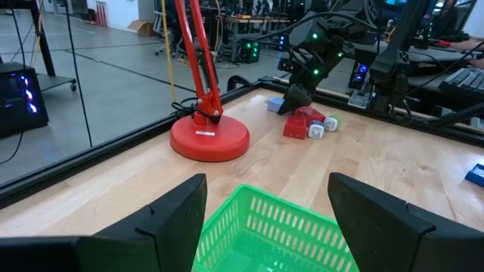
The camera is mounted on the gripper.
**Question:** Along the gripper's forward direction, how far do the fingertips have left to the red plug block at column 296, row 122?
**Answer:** 15.8 in

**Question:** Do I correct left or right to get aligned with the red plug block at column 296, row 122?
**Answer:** right

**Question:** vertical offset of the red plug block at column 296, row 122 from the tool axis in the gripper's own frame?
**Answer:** 3.5 in down

